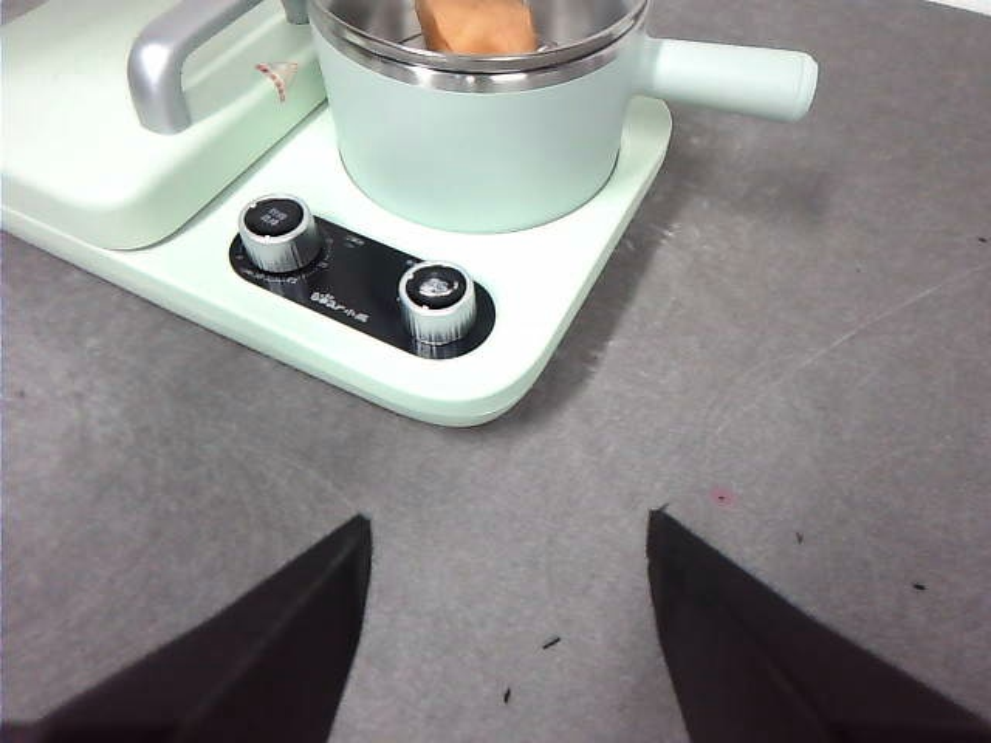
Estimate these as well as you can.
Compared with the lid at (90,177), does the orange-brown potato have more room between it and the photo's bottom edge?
Yes
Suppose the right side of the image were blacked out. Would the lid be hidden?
No
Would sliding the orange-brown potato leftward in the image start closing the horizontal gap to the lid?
Yes
